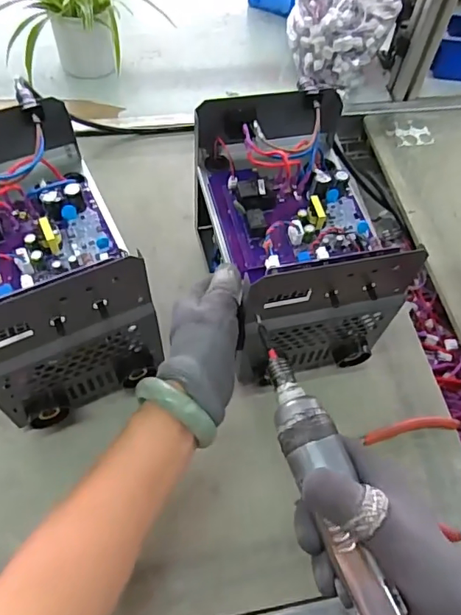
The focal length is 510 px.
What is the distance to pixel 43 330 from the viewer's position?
15.51 inches

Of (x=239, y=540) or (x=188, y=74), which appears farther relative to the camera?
(x=188, y=74)

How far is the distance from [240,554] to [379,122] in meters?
0.62

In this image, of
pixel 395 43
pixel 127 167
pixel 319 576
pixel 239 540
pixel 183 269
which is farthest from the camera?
pixel 395 43

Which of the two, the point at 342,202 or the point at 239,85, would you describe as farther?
the point at 239,85

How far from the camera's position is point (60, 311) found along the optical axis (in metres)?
0.40

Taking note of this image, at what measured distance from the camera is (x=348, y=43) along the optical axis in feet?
2.25

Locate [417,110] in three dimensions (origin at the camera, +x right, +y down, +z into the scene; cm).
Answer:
(29.5, -31.1, 76.9)

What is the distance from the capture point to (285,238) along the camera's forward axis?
17.88 inches

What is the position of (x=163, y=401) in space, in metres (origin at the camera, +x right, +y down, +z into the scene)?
(-0.047, 0.066, 0.362)

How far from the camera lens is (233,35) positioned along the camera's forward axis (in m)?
0.83

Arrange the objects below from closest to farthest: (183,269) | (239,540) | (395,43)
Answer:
1. (239,540)
2. (183,269)
3. (395,43)

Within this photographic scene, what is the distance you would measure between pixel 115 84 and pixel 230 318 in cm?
53.6

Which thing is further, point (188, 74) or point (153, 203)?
point (188, 74)

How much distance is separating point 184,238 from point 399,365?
292 millimetres

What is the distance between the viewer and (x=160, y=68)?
30.94 inches

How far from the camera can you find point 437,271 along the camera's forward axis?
0.62 meters

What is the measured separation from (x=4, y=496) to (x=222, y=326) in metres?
0.27

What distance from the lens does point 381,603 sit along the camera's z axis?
0.30 meters

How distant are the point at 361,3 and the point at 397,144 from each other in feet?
0.66

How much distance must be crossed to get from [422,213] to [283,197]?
0.28 metres

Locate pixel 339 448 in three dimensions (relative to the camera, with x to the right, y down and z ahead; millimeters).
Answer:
(76, 97, 356)

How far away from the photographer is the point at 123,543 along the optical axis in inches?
12.85
